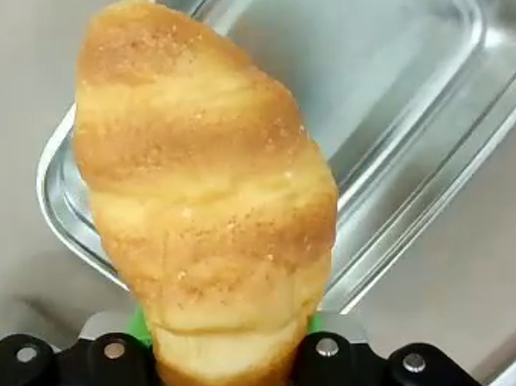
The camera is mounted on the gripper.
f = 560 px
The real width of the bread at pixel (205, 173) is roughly 1.9 in.
